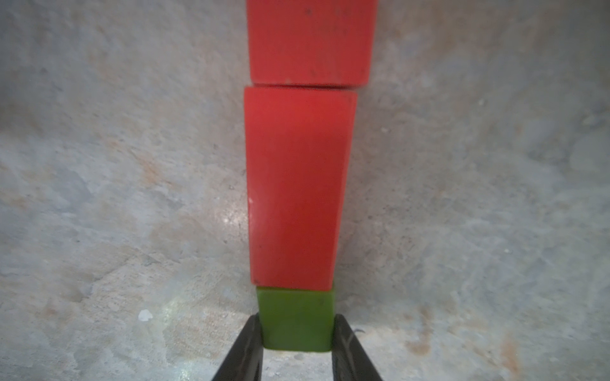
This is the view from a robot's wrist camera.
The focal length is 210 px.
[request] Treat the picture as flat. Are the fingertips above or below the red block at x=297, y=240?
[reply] below
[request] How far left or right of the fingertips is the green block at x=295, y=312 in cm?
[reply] left by 0.1 cm
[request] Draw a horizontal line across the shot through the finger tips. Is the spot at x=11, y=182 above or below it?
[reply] above
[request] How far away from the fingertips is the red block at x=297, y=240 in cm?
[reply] approx. 4.6 cm
